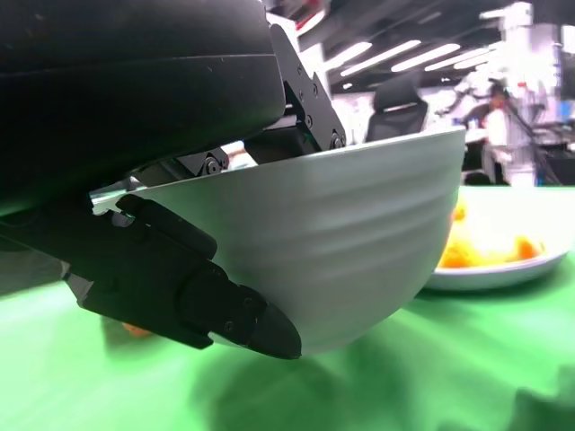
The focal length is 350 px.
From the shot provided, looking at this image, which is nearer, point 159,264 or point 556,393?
point 159,264

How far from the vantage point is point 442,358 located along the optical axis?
21.8 cm

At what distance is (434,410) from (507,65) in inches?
108.04

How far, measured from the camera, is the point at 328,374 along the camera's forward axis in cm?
22.1

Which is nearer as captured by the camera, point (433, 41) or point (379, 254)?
point (379, 254)

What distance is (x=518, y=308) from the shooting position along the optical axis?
0.260m

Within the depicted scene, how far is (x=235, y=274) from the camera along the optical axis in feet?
0.524

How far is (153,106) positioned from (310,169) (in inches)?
2.82

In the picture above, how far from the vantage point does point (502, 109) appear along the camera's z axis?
95.59 inches

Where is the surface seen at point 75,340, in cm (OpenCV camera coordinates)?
(-20.3, 11.6, 32.4)

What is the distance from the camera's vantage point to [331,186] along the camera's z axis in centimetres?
14.3

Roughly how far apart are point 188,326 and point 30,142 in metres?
0.075

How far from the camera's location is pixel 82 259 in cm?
9.4

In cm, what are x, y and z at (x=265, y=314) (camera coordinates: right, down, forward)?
(-1.1, 3.9, 14.1)

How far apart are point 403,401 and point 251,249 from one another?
0.395 feet

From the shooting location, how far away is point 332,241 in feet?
0.500

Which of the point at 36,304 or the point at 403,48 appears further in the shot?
the point at 403,48

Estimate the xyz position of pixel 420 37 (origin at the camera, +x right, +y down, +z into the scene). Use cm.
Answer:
(171.6, -243.9, 474.0)

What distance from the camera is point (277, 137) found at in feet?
0.482

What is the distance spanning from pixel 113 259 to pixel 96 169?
0.116 feet

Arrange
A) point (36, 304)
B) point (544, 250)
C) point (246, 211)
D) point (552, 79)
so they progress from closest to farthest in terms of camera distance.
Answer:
point (246, 211) → point (544, 250) → point (36, 304) → point (552, 79)

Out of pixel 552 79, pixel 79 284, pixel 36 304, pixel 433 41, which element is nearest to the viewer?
pixel 79 284

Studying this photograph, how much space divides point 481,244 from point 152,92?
305 millimetres
